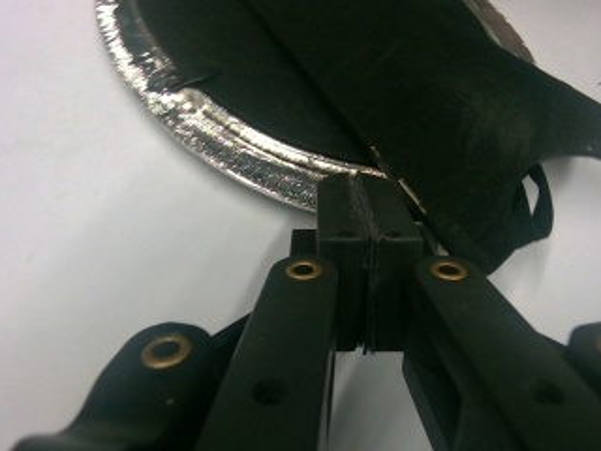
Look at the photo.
1. What depth does the camera see the point at (x=429, y=76) at? In m, please. Number only.
0.119
2. distance camera the point at (x=70, y=357)
In m, please. Number only.
0.098
3. From where this photo was taken, how far away is the point at (x=419, y=203)? In m, please. Number only.
0.100
